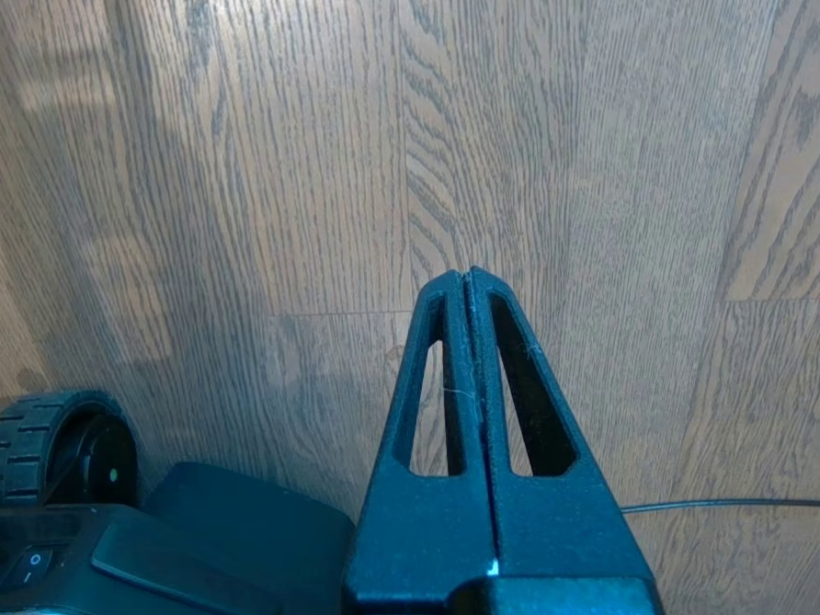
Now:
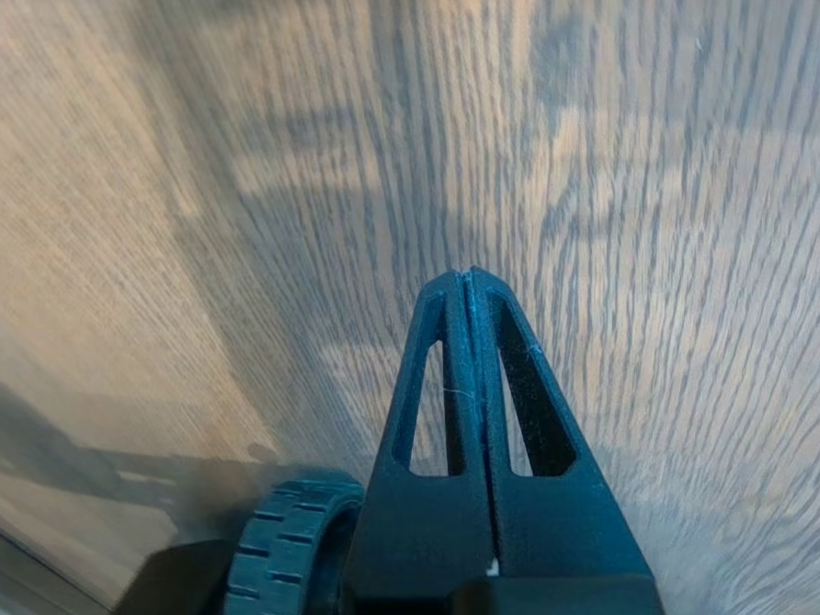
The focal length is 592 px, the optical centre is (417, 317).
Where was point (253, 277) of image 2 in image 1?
[29, 181]
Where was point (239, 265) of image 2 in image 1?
[19, 171]
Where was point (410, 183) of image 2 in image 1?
[132, 99]
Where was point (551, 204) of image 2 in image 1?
[213, 110]
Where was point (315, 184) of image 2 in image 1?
[74, 100]
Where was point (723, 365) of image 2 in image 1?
[332, 222]
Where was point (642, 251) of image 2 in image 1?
[267, 139]
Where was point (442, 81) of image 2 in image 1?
[144, 32]
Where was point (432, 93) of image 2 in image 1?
[139, 39]
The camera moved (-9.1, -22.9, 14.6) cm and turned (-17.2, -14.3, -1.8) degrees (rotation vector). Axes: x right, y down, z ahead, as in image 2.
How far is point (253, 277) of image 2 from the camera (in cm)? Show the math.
Match in image 1: (29, 181)
Lens distortion: small
Without the rotation = (29, 181) rotated by (17.2, 14.3, 1.8) degrees = (190, -6)
Shift in y = -6 − 277 = -283 px
Pixels from centre = -6 − 317 = -323 px
Depth = (focal length × move down − pixels from centre × move ahead) / shift = (592 × (-22.9) − (-323) × 14.6) / (-283) = (-13556.8 − (-4715.8)) / (-283) = -8841 / (-283) = 31.2 cm
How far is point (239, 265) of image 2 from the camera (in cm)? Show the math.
Match in image 1: (19, 171)
Lens distortion: small
Without the rotation = (19, 171) rotated by (17.2, 14.3, 1.8) degrees = (180, -16)
Shift in y = -16 − 265 = -281 px
Pixels from centre = -16 − 317 = -333 px
Depth = (focal length × move down − pixels from centre × move ahead) / shift = (592 × (-22.9) − (-333) × 14.6) / (-281) = (-13556.8 − (-4861.8)) / (-281) = -8695 / (-281) = 30.9 cm
